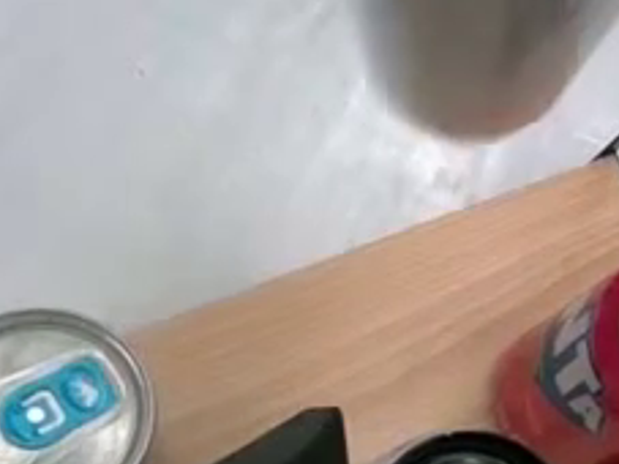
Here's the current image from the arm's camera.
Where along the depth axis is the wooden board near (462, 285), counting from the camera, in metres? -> 0.386 m.
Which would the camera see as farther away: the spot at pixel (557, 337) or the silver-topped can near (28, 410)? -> The spot at pixel (557, 337).
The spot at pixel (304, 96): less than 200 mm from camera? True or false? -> False.
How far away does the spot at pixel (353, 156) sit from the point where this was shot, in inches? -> 17.8 in.
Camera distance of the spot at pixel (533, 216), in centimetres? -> 40.2 cm.
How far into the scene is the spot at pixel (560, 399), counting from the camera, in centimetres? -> 30.2 cm.
